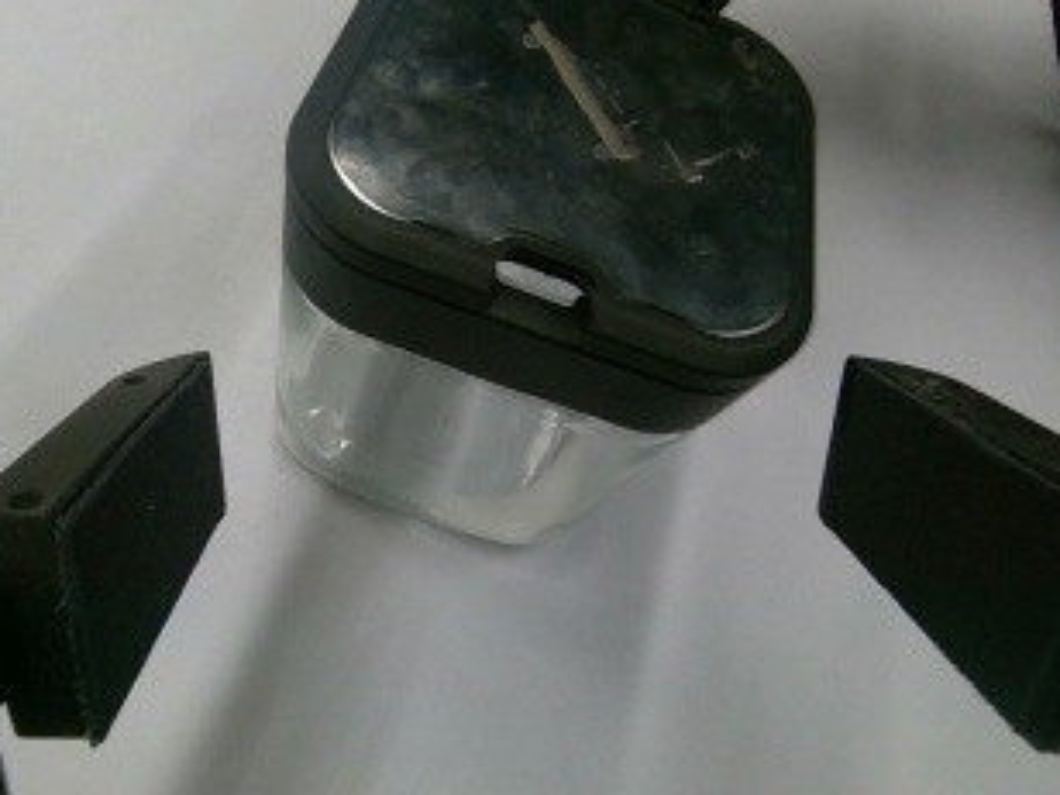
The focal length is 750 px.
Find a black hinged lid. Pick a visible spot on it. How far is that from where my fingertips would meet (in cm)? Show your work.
Where the fingertips would meet: at (514, 395), depth: about 11.2 cm
Black hinged lid: at (552, 163), depth: about 10.2 cm
Forward = object depth - fingertip depth = 10.2 - 11.2 = -1.0 cm
Right of the fingertips: about 0.4 cm
Down from the fingertips: about -3.2 cm
Straight-line distance = sqrt(forward^2 + right^2 + down^2) = sqrt((-1.0)^2 + 0.4^2 + (-3.2)^2) = 3.4 cm
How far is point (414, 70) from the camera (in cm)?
10.6
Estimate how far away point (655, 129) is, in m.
0.11
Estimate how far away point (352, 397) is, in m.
0.13
